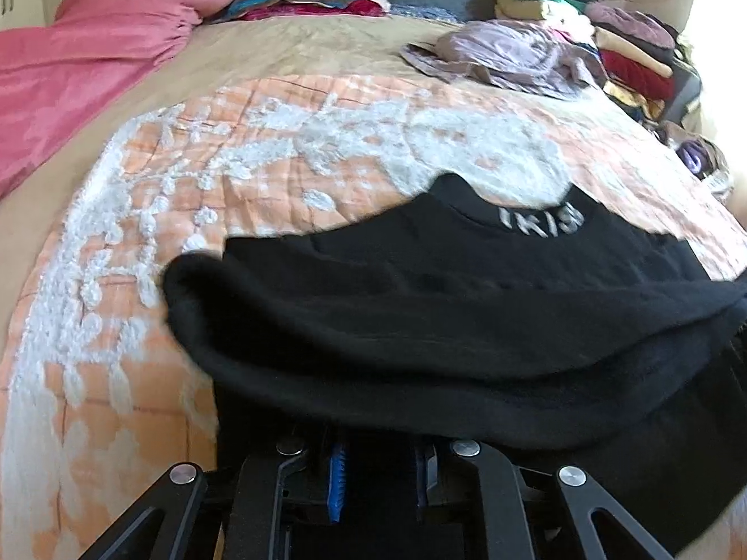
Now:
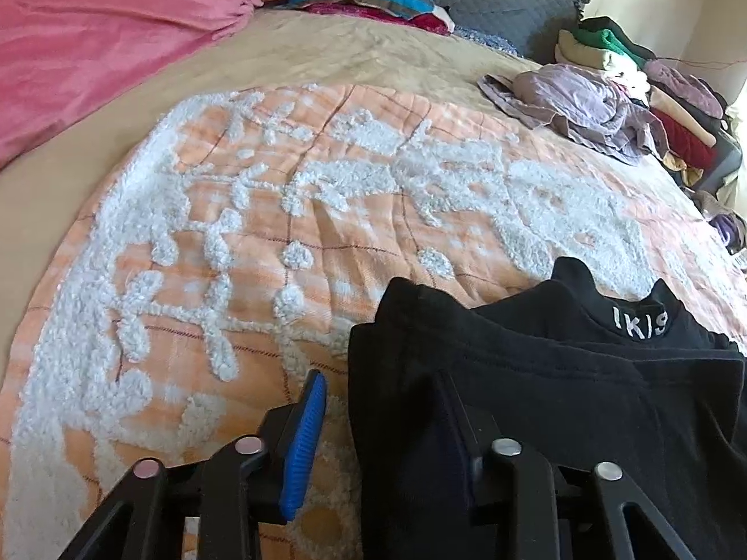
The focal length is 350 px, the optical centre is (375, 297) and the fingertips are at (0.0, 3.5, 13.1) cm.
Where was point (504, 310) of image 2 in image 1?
[370, 223]
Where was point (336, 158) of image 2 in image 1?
[247, 142]
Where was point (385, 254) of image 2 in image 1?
[270, 201]
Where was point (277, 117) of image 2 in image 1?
[198, 121]
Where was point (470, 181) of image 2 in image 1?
[365, 134]
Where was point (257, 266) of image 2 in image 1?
[173, 227]
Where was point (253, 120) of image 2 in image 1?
[178, 127]
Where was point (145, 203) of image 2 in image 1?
[100, 206]
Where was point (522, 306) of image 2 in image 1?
[387, 216]
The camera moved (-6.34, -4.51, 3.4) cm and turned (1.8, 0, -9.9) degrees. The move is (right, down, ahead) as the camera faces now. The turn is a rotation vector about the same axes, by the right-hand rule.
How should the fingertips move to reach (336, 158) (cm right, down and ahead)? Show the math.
Match in image 1: (247, 142)
Lens distortion: too large to triangulate
Depth by eye ~ 25.6 cm
Right of the camera ~ -3.0 cm
Down from the camera ~ -10.8 cm
From the fingertips = (right, down, depth) - fingertips = (-3.0, -10.8, 25.6) - (0.0, 3.5, 13.1) = (-3.0, -14.3, 12.5) cm
Between the fingers? no
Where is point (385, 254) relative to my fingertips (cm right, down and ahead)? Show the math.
Match in image 1: (270, 201)
Lens distortion: small
Without the rotation = (270, 201) rotated by (-1.8, 0, 9.9) degrees = (288, 196)
Shift in x = 288 - 385 = -97 px
Pixels from centre = 288 - 375 = -87 px
Depth = (focal length * move right - pixels from centre * move ahead) / shift = (350 * (-6.34) - (-87) * 3.4) / (-97) = (-2219 - (-295.8)) / (-97) = -1923.2 / (-97) = 19.8 cm
Right of the camera = (x - centre x) * depth / focal length = (385 - 375) * 19.8 / 350 = 0.6 cm
Down from the camera = (y - centre y) * depth / focal length = (254 - 297) * 19.8 / 350 = -2.4 cm
From the fingertips = (right, down, depth) - fingertips = (0.6, -2.4, 19.8) - (0.0, 3.5, 13.1) = (0.6, -5.9, 6.7) cm
Between the fingers? no
